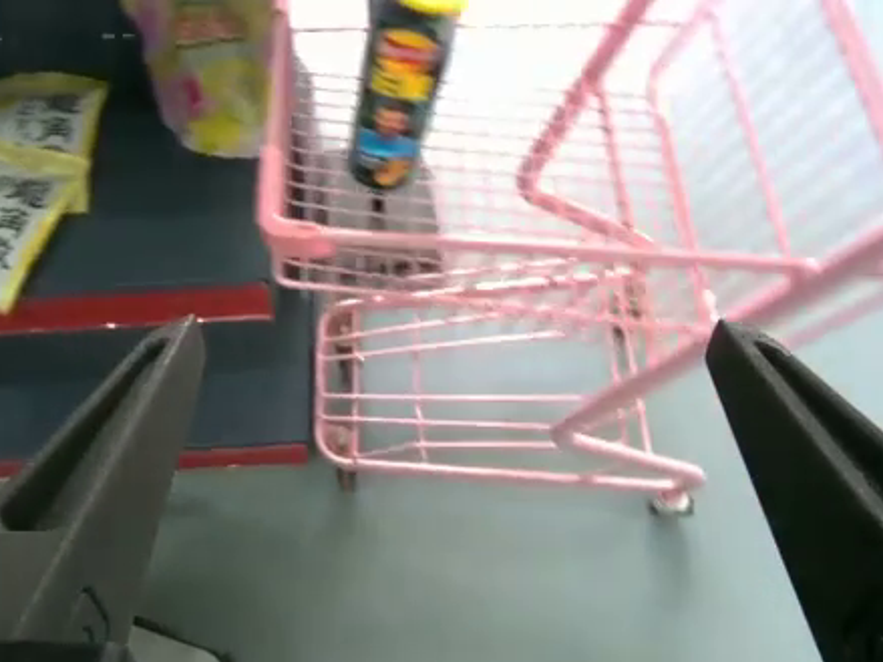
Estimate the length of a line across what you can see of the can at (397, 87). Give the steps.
Physical size ≈ 6.0 cm
Edge pixels: (362, 77), (435, 99)
Apparent size = √((435 − 362)² + (99 − 77)²) = 76 px
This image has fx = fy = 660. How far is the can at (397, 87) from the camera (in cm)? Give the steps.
Depth = focal length × physical size / apparent size = 660 × 6.0 / 76 = 52.1 cm
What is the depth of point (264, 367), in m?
1.067
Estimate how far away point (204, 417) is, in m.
1.036
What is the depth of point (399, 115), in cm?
53.3
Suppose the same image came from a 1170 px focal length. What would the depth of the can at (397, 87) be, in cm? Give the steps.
Depth = focal length × physical size / apparent size = 1170 × 6.0 / 76 = 92.4 cm
